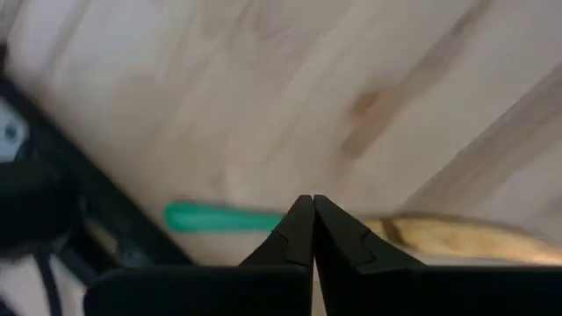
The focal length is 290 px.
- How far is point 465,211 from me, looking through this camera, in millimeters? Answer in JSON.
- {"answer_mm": 145}
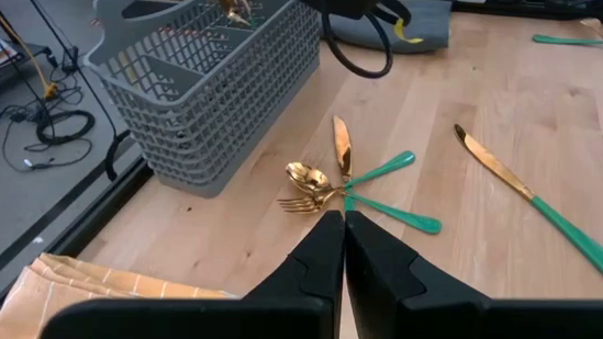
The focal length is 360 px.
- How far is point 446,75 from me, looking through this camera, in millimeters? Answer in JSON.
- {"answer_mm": 517}
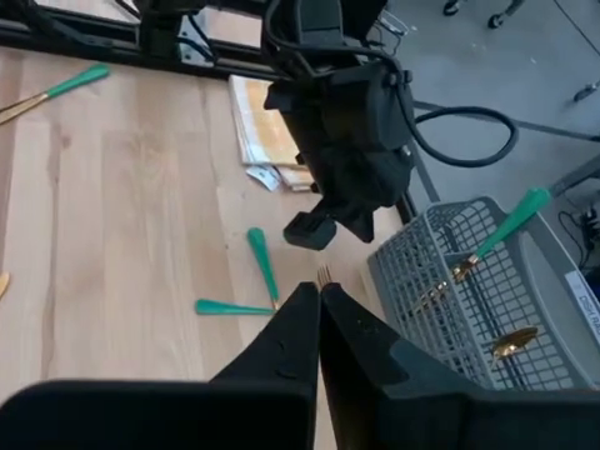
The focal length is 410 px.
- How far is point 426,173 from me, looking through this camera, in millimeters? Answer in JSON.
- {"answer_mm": 2181}
